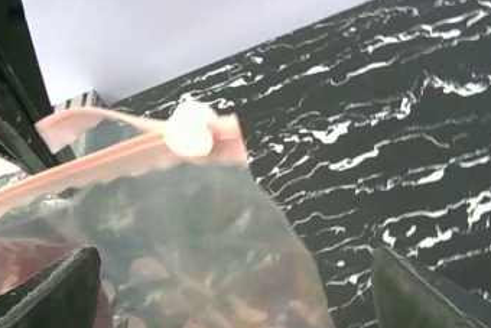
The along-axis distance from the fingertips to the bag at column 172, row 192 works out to 4.6 centimetres.
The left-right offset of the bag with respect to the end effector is 2.2 centimetres left.
